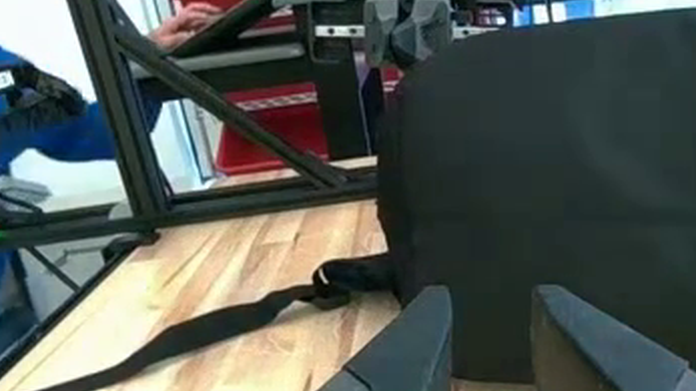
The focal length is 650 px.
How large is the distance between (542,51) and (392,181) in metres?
0.118

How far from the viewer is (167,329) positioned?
1.724ft

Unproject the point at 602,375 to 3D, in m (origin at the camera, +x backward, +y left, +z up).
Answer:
(-0.069, -0.029, -0.020)

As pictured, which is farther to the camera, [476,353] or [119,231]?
[119,231]

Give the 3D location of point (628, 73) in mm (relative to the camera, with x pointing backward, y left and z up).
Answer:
(-332, -150, 66)

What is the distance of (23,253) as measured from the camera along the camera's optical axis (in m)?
0.800

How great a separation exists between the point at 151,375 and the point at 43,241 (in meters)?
0.378

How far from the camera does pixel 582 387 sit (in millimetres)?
76

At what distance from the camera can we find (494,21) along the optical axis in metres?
0.572

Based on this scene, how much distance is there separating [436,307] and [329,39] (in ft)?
1.717

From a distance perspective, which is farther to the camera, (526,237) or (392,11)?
(392,11)

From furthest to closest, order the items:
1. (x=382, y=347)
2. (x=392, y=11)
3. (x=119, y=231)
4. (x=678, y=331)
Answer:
(x=119, y=231)
(x=392, y=11)
(x=678, y=331)
(x=382, y=347)

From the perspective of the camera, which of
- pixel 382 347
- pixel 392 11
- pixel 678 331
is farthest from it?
pixel 392 11

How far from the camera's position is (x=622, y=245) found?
1.074 ft

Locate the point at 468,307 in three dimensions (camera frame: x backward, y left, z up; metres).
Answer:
(-0.371, -0.070, -0.065)

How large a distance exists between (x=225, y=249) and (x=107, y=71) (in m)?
0.219

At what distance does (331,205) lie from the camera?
0.750 meters

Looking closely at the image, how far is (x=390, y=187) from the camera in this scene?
404 millimetres

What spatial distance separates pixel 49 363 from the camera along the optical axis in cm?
52.8

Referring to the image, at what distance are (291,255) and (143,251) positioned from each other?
0.600 ft

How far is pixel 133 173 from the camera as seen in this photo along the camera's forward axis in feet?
2.456

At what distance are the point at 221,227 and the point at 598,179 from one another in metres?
0.504

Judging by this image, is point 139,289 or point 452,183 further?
point 139,289
